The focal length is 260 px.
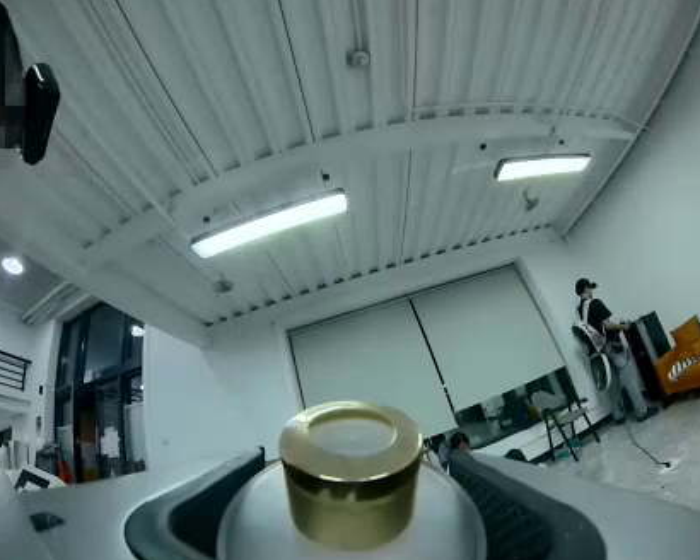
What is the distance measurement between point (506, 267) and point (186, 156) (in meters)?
4.053

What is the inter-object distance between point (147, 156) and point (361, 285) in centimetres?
262.1

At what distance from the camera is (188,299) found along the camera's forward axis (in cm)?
275.5

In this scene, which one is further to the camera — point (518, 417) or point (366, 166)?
point (518, 417)

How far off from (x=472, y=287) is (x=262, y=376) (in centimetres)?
310.5

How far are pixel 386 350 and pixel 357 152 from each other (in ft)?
7.583

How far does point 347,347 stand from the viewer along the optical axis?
3225 millimetres

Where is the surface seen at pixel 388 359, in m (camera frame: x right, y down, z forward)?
(0.486, 0.992, 3.082)

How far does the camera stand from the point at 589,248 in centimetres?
299.2

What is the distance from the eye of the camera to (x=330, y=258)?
2948 mm

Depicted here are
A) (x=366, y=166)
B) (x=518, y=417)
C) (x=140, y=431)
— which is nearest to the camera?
(x=366, y=166)

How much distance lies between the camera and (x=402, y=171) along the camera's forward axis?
217.6cm

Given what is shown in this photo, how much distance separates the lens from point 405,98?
1.622 m

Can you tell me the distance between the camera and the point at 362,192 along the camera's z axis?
7.451 ft

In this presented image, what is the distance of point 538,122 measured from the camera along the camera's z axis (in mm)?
1768

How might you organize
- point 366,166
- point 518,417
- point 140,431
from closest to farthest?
1. point 366,166
2. point 518,417
3. point 140,431

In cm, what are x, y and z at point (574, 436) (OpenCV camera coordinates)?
(266.2, 171.6, 204.1)

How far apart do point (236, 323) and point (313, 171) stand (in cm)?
235.2

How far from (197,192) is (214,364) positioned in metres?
2.375

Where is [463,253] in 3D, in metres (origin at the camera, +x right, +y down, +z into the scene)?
(1.585, -0.404, 3.454)

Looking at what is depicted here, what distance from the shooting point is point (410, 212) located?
104.07 inches

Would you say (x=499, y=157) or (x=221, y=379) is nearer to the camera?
(x=499, y=157)

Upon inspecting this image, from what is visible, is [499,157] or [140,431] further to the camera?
[140,431]
